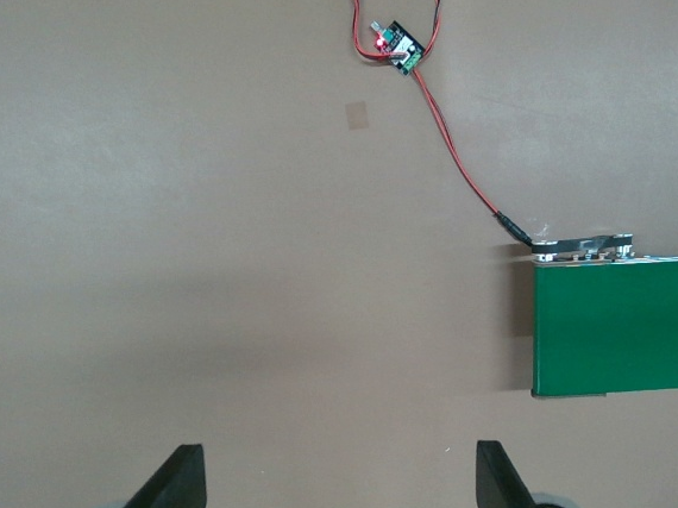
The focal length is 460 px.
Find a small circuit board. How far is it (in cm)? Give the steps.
Pixel: (394, 41)
Edges: (372, 23), (416, 63)
Span in the image = √((416 - 372)² + (63 - 23)²) = 59 px
Physical span ≈ 6.6 cm
Depth = focal length × physical span / span in the image = 460 × 6.6 / 59 = 51.5 cm
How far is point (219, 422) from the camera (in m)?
0.601
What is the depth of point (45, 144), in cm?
53.8
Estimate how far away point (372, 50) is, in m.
0.517
